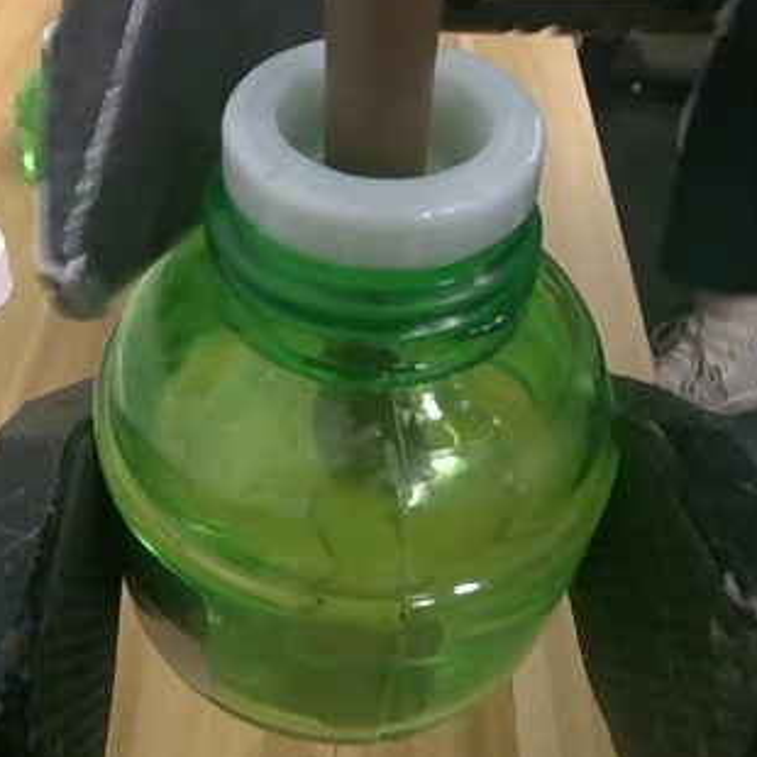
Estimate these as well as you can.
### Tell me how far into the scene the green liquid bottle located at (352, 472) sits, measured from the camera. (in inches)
2.7 in.

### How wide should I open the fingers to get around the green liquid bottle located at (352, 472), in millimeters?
41 mm.

